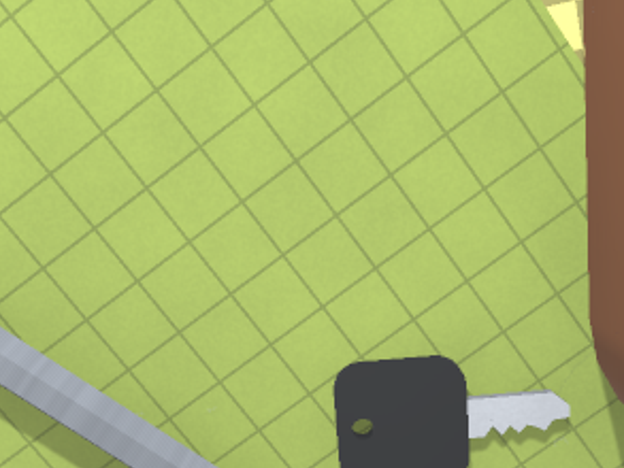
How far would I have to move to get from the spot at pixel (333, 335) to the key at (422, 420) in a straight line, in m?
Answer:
Around 0.023 meters, point to point.
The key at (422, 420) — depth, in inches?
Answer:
The key at (422, 420) sits about 5.4 inches away.
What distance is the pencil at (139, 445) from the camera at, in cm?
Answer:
The pencil at (139, 445) sits about 13.0 centimeters away.
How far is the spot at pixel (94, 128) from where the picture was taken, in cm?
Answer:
It's 13.2 centimeters away.
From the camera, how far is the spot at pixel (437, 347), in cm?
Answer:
13.7 centimeters, roughly.
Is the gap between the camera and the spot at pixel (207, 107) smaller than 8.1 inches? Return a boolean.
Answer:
True
